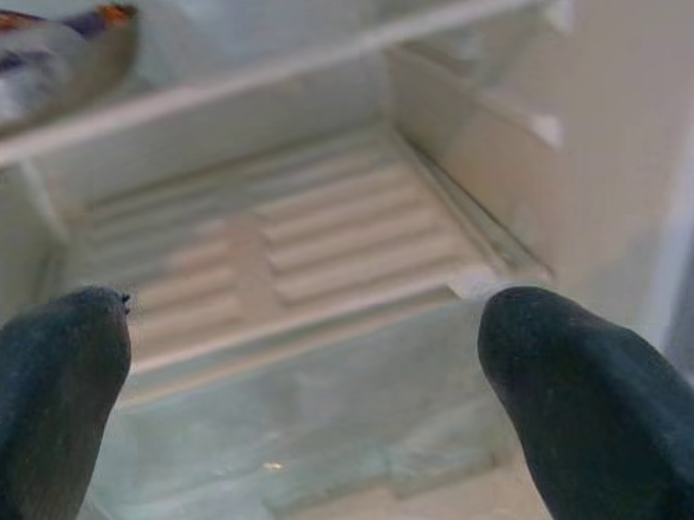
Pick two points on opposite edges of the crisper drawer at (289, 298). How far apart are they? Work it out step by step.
Real size ≈ 31.0 cm
Edges: (248, 161), (348, 490)
Apparent size = √((348 - 248)² + (490 - 161)²) = 344 px
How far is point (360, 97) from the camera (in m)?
0.544
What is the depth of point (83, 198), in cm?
55.6
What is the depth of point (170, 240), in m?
0.470
